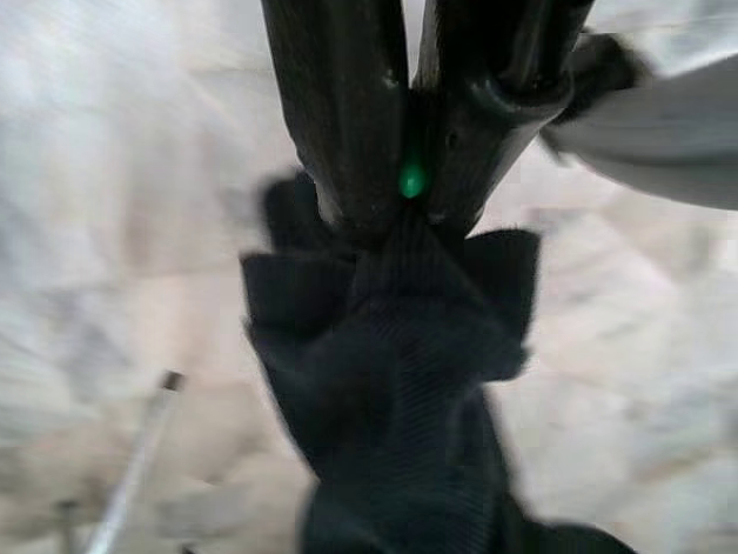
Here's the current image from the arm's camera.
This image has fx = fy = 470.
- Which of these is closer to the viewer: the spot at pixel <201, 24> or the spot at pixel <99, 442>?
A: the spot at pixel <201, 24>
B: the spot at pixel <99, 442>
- A: the spot at pixel <201, 24>
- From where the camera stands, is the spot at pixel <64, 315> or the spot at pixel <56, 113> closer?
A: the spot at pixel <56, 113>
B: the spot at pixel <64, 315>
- A: the spot at pixel <56, 113>
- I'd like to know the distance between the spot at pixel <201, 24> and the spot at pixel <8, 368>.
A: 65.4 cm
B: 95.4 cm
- A: 65.4 cm
